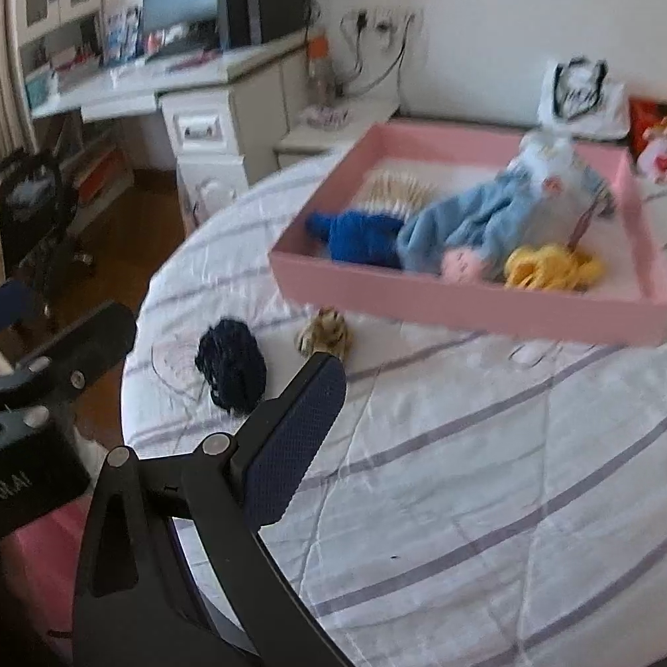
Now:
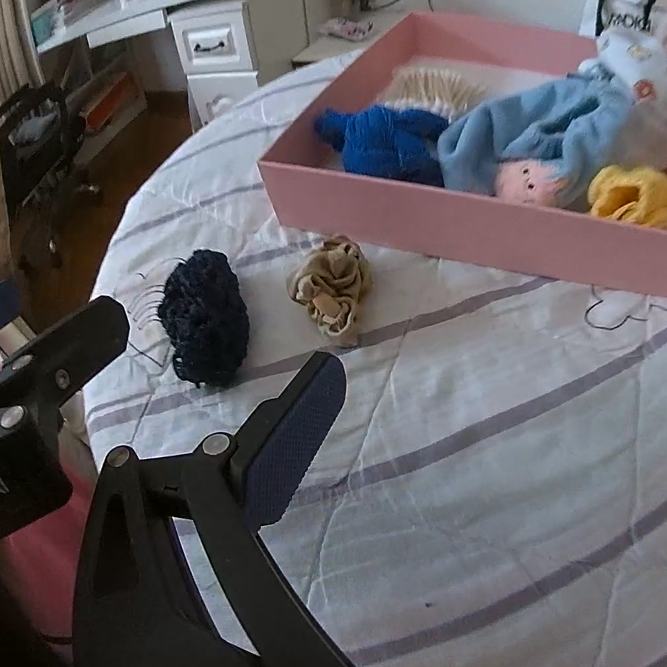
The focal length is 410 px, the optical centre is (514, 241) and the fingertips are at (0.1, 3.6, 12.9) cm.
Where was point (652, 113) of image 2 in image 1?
[556, 202]
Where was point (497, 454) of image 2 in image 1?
[442, 452]
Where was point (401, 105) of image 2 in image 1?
[369, 207]
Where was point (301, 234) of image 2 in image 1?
[300, 306]
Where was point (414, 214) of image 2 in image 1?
[382, 291]
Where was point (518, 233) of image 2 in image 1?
[456, 301]
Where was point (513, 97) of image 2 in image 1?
[452, 199]
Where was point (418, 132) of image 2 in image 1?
[382, 230]
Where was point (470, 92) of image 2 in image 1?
[423, 193]
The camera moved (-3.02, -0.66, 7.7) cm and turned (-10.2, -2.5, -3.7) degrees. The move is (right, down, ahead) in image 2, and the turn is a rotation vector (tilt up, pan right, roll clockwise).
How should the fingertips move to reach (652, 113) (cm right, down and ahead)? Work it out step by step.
Match in image 1: (556, 202)
Lens distortion: too large to triangulate
Depth: about 21.0 cm
Right of the camera: about 7.6 cm
Down from the camera: about -7.1 cm
From the fingertips = (right, down, depth) - fingertips = (7.6, -7.1, 21.0) - (0.1, 3.6, 12.9) = (7.5, -10.7, 8.1) cm
Between the fingers? no
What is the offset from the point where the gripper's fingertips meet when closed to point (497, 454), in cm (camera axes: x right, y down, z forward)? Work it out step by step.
Match in image 1: (442, 452)
Lens distortion: too large to triangulate
Depth: about 14.5 cm
Right of the camera: about -0.7 cm
Down from the camera: about 8.3 cm
From the fingertips = (right, down, depth) - fingertips = (-0.7, 8.3, 14.5) - (0.1, 3.6, 12.9) = (-0.8, 4.7, 1.6) cm
Between the fingers? no
